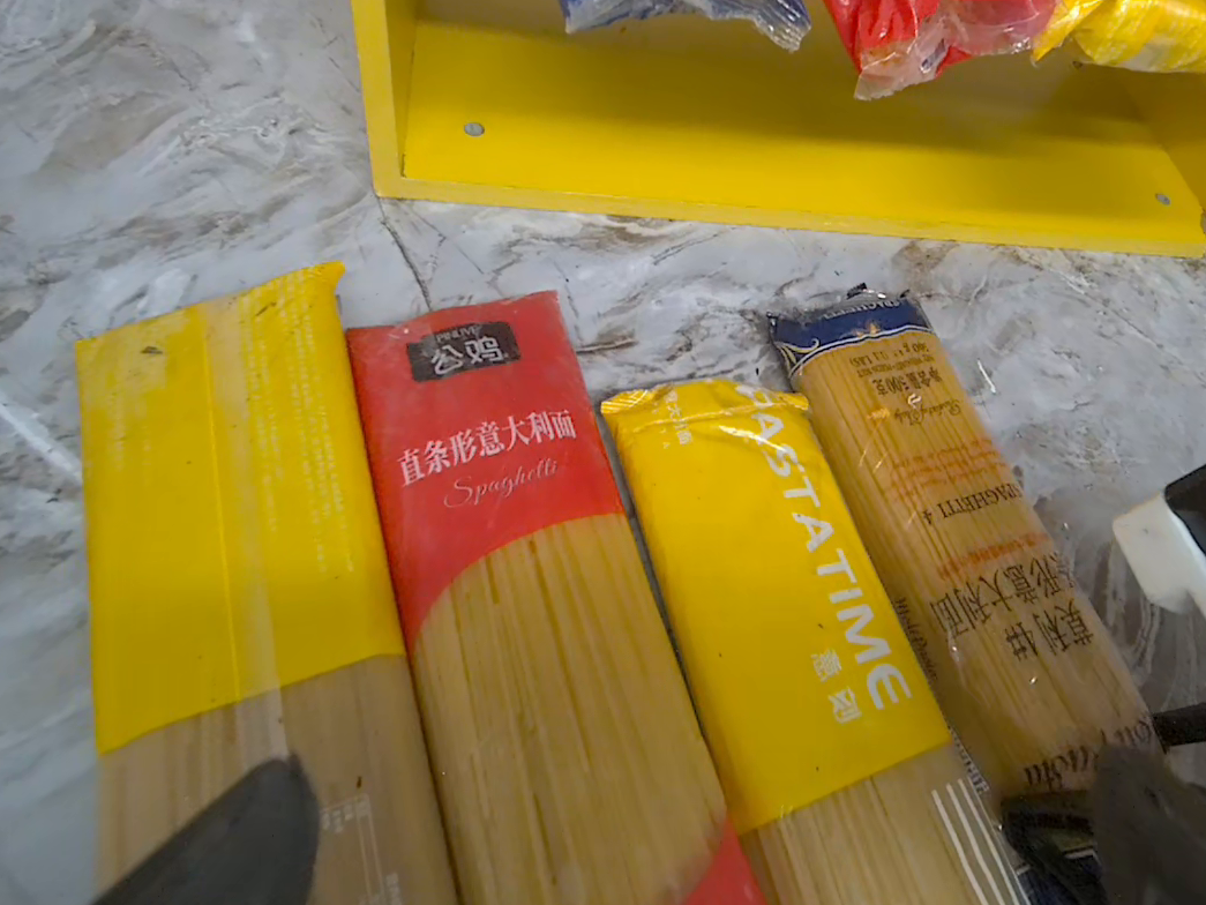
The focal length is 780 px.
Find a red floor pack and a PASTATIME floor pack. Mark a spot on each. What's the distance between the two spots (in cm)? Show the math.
Red floor pack: at (529, 596), depth: about 24.9 cm
PASTATIME floor pack: at (768, 596), depth: about 27.2 cm
Offset across the image: about 7.8 cm
Depth offset = 27.2 - 24.9 = 2.3 cm
Distance = sqrt(offset across the image^2 + depth offset^2) = sqrt(7.8^2 + 2.3^2) = 8.1 cm
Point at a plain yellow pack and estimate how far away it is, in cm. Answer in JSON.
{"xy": [229, 535], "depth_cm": 23.8}
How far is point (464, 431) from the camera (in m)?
0.271
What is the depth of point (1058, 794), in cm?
25.6
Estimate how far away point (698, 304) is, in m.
0.372
